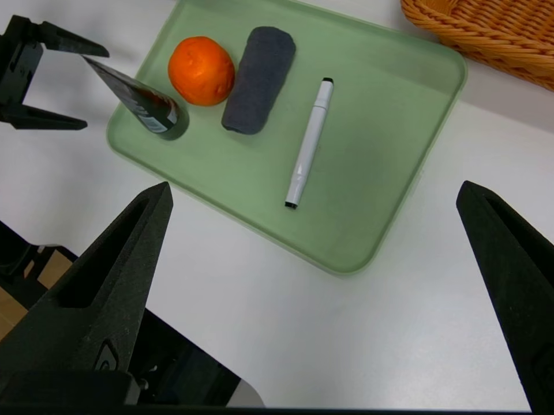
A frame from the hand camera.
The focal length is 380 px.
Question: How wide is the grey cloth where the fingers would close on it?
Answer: Best guess: 5.2 cm.

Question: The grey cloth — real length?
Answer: Approximately 12.5 cm.

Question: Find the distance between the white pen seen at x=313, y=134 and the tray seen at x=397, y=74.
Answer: Roughly 11.5 cm.

